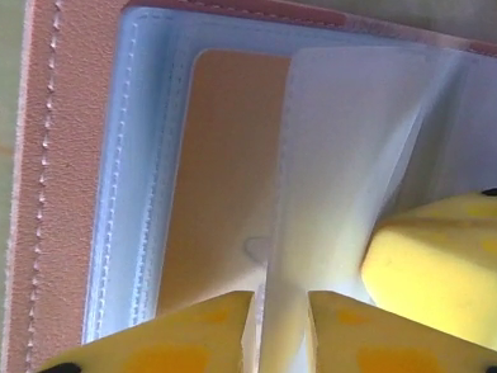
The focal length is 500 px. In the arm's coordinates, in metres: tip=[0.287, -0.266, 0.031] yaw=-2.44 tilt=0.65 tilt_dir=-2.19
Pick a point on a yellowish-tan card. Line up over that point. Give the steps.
Yellowish-tan card: at (231, 180)
Spot straight below the gripper: (249, 257)
Error right in the image ≈ -0.004 m
Error up in the image ≈ 0.019 m
Image right, in the arm's axes = (cos(yaw), sin(yaw)) = (cos(-2.44), sin(-2.44)) = (-0.764, -0.645)
Image up, in the arm's axes = (-sin(yaw), cos(yaw)) = (0.645, -0.764)
Move = error right · image right + error up · image up = -0.004 · (-0.764, -0.645) + 0.019 · (0.645, -0.764) = (0.015, -0.012) m
Target = tip + move = (0.287, -0.266) + (0.015, -0.012) = (0.302, -0.278) m
Length of the move = √(0.015² + (-0.012)²) = 0.019 m
Lined up before the move (within 0.02 m)? 0.019 < 0.02, so yes
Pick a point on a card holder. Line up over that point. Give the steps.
Card holder: at (47, 142)
Spot straight below the gripper: (249, 257)
Error right in the image ≈ -0.034 m
Error up in the image ≈ 0.031 m
Image right, in the arm's axes = (cos(yaw), sin(yaw)) = (cos(-2.44), sin(-2.44)) = (-0.764, -0.645)
Image up, in the arm's axes = (-sin(yaw), cos(yaw)) = (0.645, -0.764)
Move = error right · image right + error up · image up = -0.034 · (-0.764, -0.645) + 0.031 · (0.645, -0.764) = (0.046, -0.002) m
Target = tip + move = (0.287, -0.266) + (0.046, -0.002) = (0.333, -0.268) m
Length of the move = √(0.046² + (-0.002)²) = 0.046 m
Lined up before the move (within 0.02 m)? 0.046 ≥ 0.02, so no
